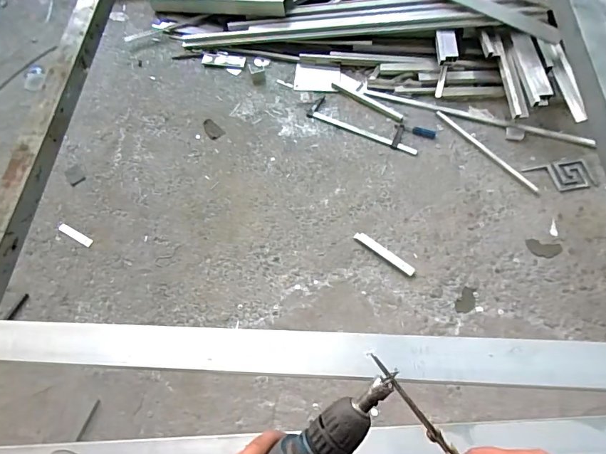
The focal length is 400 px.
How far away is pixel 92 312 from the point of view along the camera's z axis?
4.340ft

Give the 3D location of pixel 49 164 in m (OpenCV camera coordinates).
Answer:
(-0.764, -0.188, 1.138)

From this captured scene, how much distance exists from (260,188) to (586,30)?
1150mm

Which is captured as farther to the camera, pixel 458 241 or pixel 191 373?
pixel 458 241

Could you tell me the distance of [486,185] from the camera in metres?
1.565

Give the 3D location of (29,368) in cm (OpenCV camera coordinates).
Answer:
(-87.2, 45.3, 119.8)

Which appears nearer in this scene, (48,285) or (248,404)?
(248,404)

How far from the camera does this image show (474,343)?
773mm

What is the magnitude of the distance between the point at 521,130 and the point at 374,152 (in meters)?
0.587

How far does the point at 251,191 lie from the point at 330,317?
0.559m

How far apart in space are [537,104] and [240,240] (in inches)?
49.28

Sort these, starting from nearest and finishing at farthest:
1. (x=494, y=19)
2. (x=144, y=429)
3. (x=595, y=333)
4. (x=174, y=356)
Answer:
(x=174, y=356), (x=144, y=429), (x=595, y=333), (x=494, y=19)

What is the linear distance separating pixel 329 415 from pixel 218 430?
3.164 ft

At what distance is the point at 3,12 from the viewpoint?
6.951 feet

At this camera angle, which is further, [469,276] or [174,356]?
[469,276]

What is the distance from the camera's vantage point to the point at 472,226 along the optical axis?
1.481 meters

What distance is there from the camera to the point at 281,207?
4.912 ft

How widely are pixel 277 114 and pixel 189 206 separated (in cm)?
58.6

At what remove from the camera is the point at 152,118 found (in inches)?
68.97

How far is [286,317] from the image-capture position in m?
1.309

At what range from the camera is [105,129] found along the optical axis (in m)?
1.710

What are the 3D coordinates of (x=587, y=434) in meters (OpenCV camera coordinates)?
(0.498, 0.365, 0.749)

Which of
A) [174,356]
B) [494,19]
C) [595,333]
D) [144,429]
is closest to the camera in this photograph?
[174,356]
